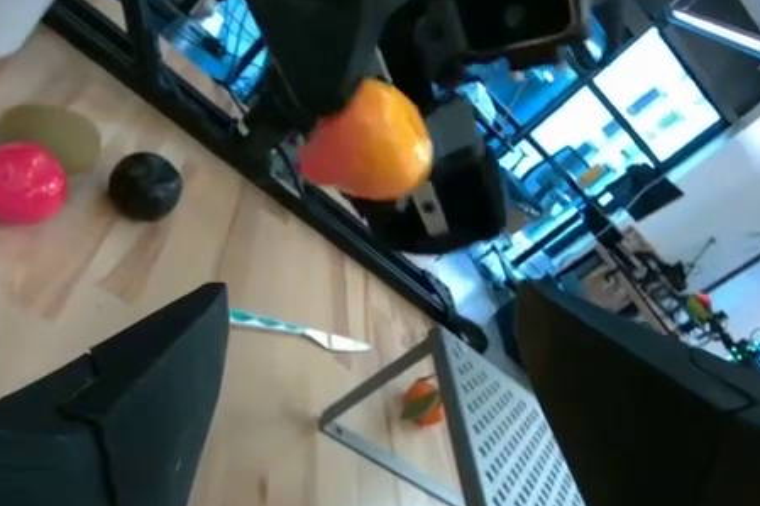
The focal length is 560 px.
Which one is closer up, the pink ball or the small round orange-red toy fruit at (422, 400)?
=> The pink ball.
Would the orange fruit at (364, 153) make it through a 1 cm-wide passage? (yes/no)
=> No.
